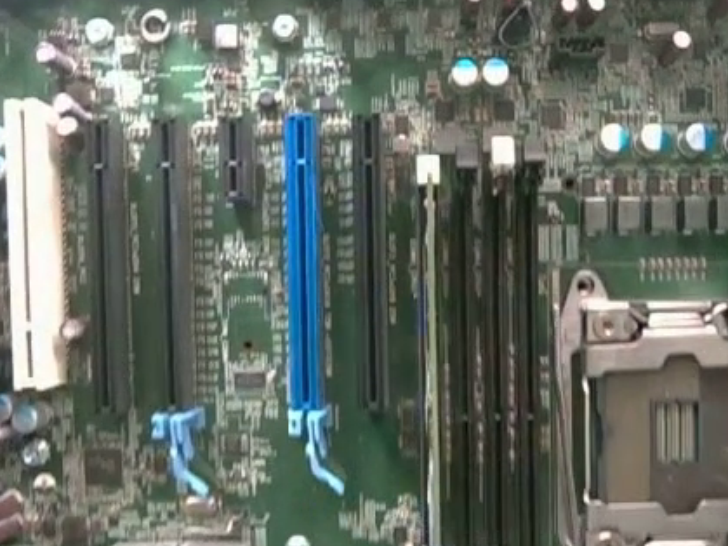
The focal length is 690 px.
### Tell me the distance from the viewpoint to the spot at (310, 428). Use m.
0.203 metres

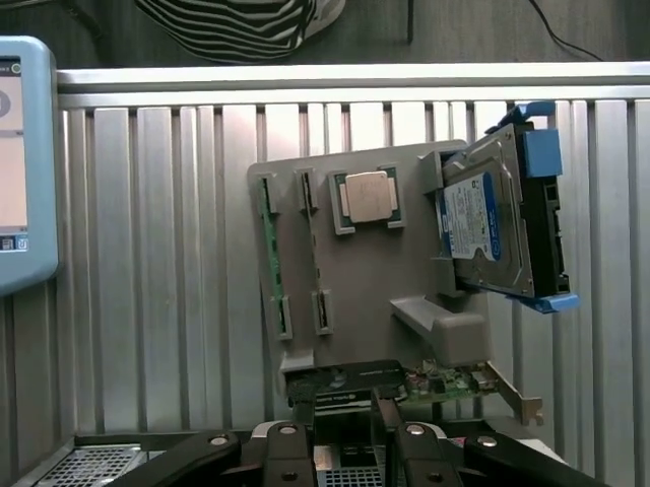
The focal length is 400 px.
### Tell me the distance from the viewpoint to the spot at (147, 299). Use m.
0.371 metres

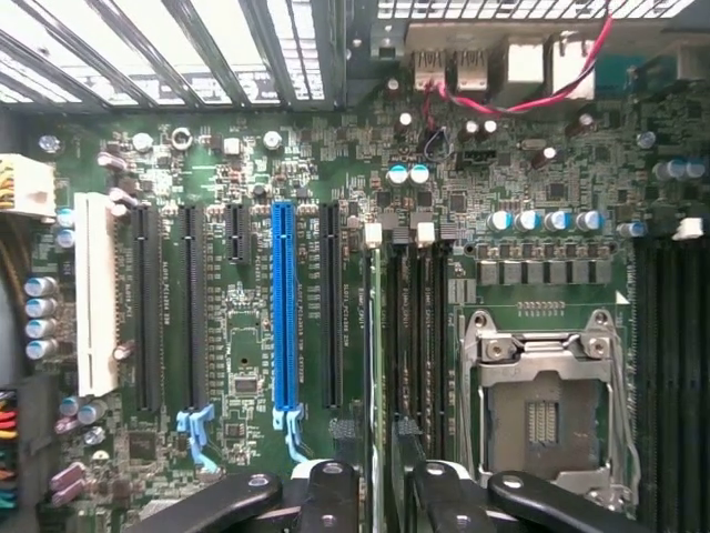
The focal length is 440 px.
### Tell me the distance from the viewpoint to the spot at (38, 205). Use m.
0.185 metres

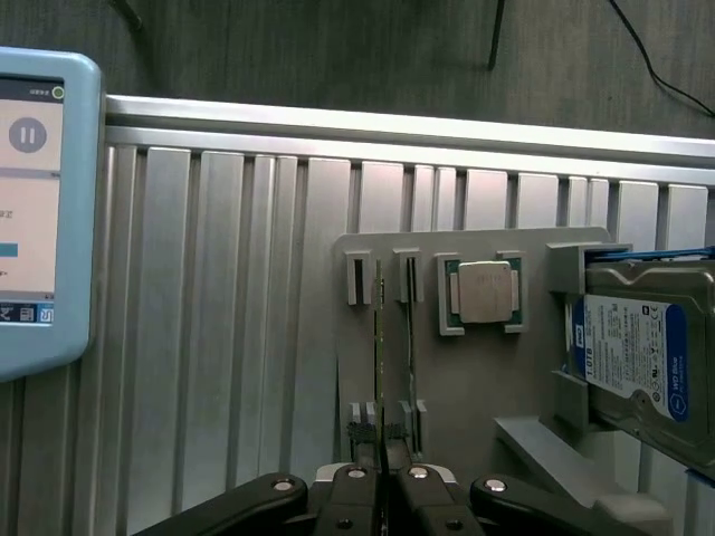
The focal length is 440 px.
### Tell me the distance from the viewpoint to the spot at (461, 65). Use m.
1.187 metres

